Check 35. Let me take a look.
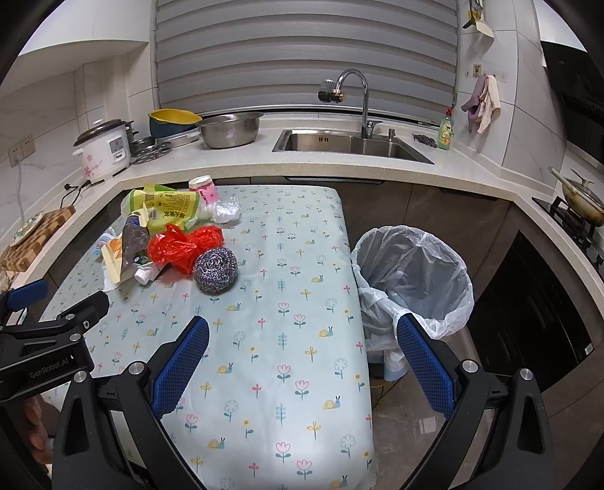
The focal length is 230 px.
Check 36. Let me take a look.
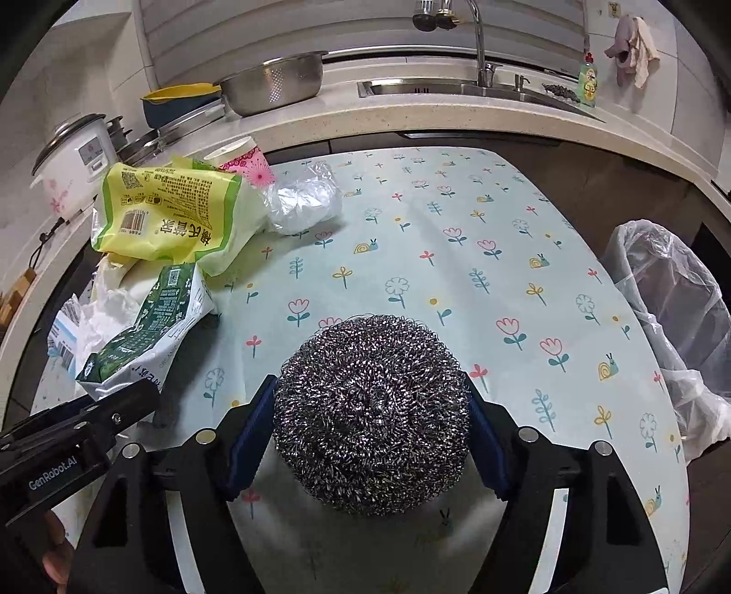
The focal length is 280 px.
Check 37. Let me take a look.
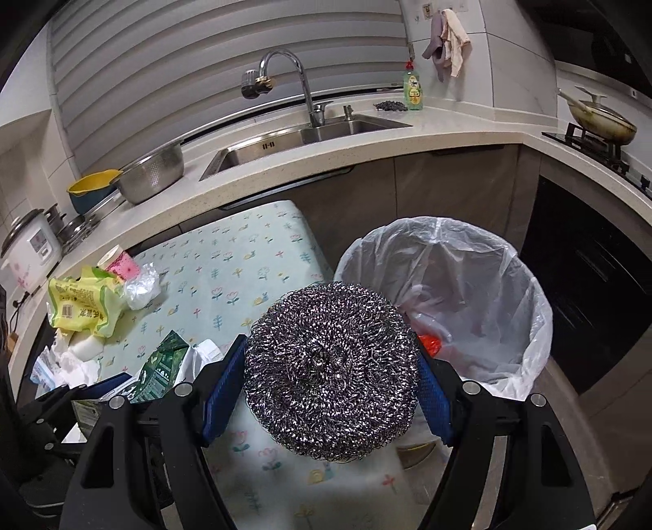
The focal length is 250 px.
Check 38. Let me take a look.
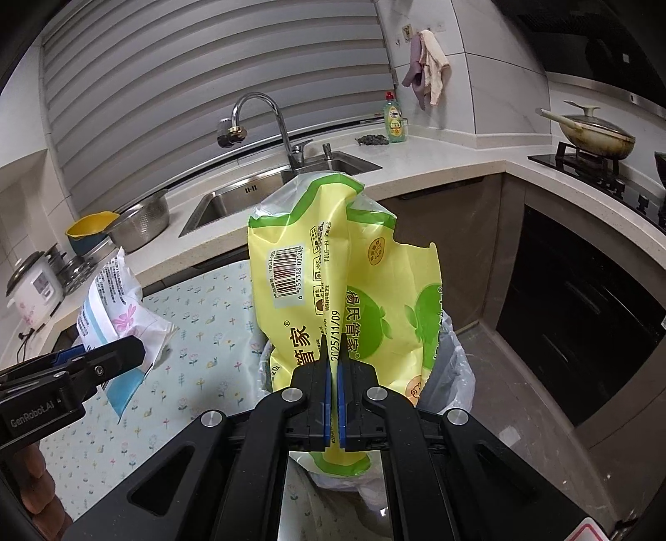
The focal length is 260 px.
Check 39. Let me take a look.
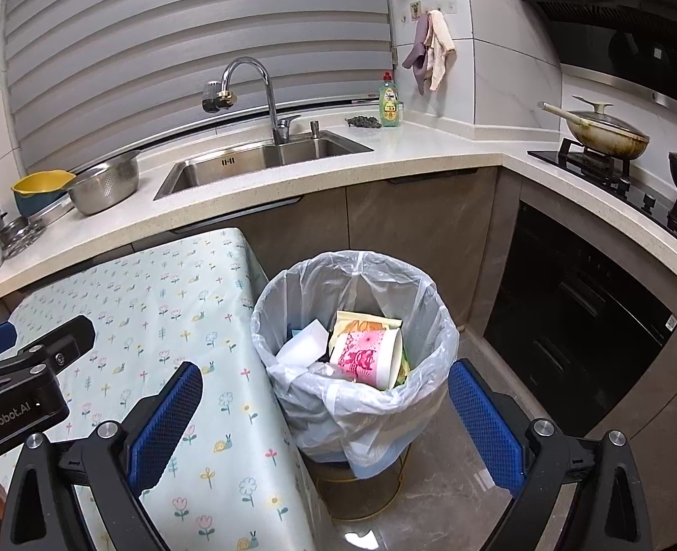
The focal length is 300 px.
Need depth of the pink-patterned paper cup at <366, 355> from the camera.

0.375 metres.

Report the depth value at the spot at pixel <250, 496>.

0.196 metres.

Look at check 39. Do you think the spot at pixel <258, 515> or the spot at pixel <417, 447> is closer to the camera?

The spot at pixel <258, 515>.

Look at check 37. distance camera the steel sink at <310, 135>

0.850 metres.

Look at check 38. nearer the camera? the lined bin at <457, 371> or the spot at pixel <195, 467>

The spot at pixel <195, 467>.

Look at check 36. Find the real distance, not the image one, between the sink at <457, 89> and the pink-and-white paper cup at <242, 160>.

0.772 metres.

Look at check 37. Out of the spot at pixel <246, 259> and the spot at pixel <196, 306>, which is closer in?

The spot at pixel <196, 306>.

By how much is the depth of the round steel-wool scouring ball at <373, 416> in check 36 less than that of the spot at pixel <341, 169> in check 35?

0.541 metres.

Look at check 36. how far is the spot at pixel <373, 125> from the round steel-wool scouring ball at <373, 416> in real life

0.396 metres.

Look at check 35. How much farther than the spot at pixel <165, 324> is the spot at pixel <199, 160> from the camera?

0.385 metres.

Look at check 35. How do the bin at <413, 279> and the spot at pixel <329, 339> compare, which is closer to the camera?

The spot at pixel <329, 339>.

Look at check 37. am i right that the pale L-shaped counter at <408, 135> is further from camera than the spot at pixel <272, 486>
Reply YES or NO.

YES.

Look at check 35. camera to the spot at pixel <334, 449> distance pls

0.178 metres.

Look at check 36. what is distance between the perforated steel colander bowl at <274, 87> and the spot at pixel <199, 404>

0.582 metres.

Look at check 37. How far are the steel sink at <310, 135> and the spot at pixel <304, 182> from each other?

0.488 metres.

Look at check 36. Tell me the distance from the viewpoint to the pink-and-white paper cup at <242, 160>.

0.245 metres.

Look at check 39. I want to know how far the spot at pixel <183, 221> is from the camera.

0.569 metres.

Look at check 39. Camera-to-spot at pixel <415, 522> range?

0.666 metres.

